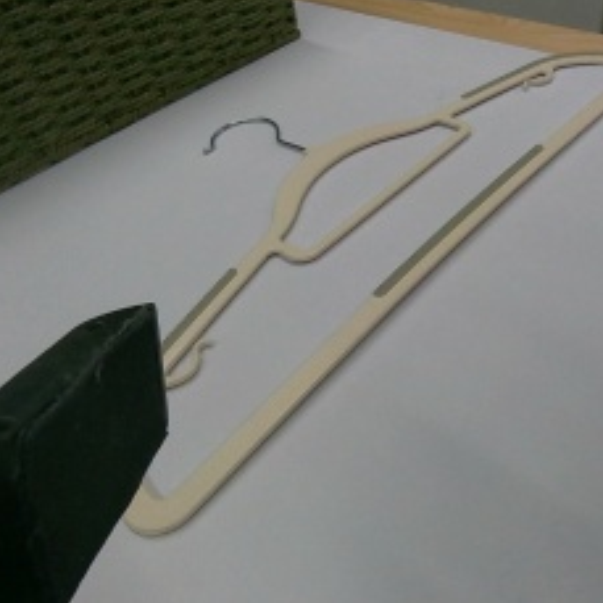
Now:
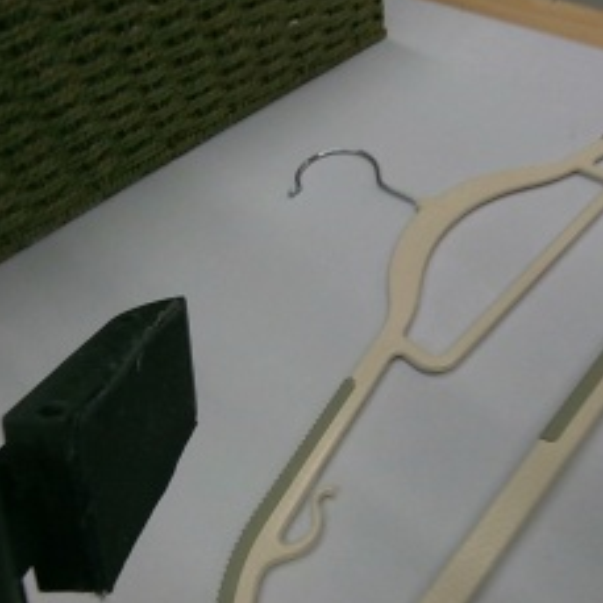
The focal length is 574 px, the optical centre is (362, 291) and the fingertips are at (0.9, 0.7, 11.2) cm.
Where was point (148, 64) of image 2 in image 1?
[85, 50]
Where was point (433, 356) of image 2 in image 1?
[301, 252]
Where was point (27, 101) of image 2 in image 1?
out of view
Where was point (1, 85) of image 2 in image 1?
out of view
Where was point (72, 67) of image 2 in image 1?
[19, 48]
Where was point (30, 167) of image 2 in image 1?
out of view
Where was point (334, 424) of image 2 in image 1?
[217, 299]
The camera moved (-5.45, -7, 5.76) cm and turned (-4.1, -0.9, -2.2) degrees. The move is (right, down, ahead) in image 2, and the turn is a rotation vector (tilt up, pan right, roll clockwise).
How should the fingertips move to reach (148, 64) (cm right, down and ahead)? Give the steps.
Match in image 1: (85, 50)
Lens distortion: small
With the camera's turn undone = (85, 50) rotated by (4.1, 0.9, 2.2) degrees = (97, -9)
Shift in y = -9 - 64 = -73 px
Pixels from centre = -9 - 291 = -300 px
Depth = (focal length * move down - pixels from centre * move ahead) / shift = (574 * (-7) - (-300) * 5.76) / (-73) = (-4018 - (-1728)) / (-73) = -2290 / (-73) = 31.4 cm
Right of the camera = (x - centre x) * depth / focal length = (148 - 362) * 31.4 / 574 = -11.7 cm
Down from the camera = (y - centre y) * depth / focal length = (64 - 291) * 31.4 / 574 = -12.4 cm
Offset = (right, down, depth) - fingertips = (-11.7, -12.4, 31.4) - (0.9, 0.7, 11.2) = (-12.6, -13.1, 20.2) cm
Is that point where the fingertips would close? no
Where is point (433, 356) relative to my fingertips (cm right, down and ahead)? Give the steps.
Match in image 1: (301, 252)
Lens distortion: small
With the camera's turn undone = (301, 252) rotated by (4.1, 0.9, 2.2) degrees = (312, 208)
Shift in y = 208 - 356 = -148 px
Pixels from centre = 208 - 291 = -83 px
Depth = (focal length * move down - pixels from centre * move ahead) / shift = (574 * (-7) - (-83) * 5.76) / (-148) = (-4018 - (-478.08)) / (-148) = -3539.92 / (-148) = 23.9 cm
Right of the camera = (x - centre x) * depth / focal length = (433 - 362) * 23.9 / 574 = 3.0 cm
Down from the camera = (y - centre y) * depth / focal length = (356 - 291) * 23.9 / 574 = 2.7 cm
Offset = (right, down, depth) - fingertips = (3.0, 2.7, 23.9) - (0.9, 0.7, 11.2) = (2.1, 2.0, 12.7) cm
Is that point where the fingertips would close? no
